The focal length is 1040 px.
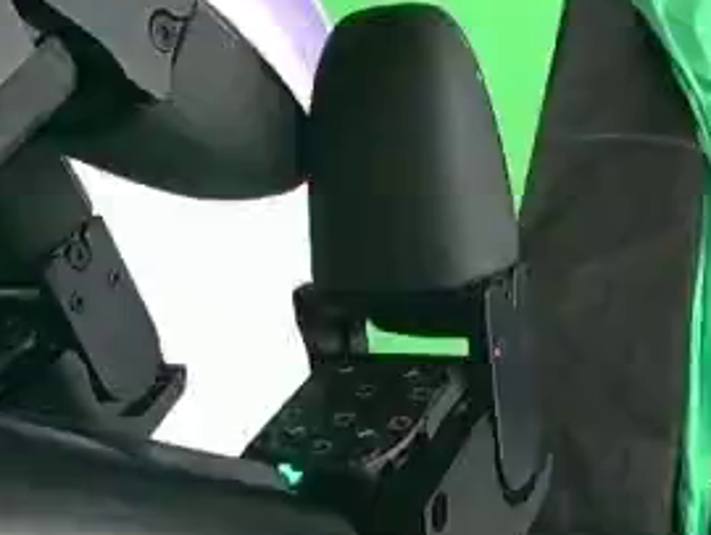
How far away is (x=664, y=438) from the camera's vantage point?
95.0cm

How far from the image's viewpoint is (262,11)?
359mm

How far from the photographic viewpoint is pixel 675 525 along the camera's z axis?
0.932 metres

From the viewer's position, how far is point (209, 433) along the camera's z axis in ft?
1.143

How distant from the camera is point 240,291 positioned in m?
0.362

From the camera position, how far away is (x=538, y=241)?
1.058m
